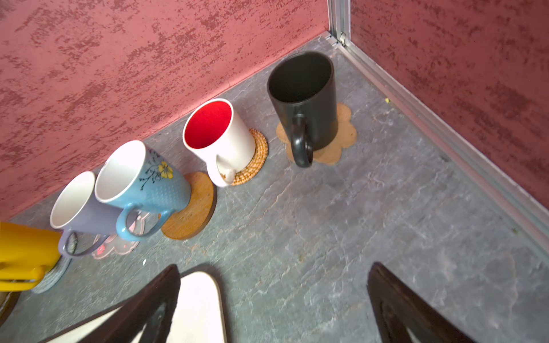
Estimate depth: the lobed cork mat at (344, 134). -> The lobed cork mat at (344, 134) is at a depth of 0.285 m.
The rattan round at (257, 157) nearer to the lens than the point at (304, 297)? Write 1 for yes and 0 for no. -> 0
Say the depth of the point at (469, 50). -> From the lens, the point at (469, 50) is about 0.221 m away.
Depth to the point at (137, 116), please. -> Seen from the camera, the point at (137, 116) lies at a depth of 0.460 m.
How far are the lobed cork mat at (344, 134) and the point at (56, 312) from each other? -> The point at (56, 312) lies at a distance from the lobed cork mat at (344, 134) of about 0.555 m.
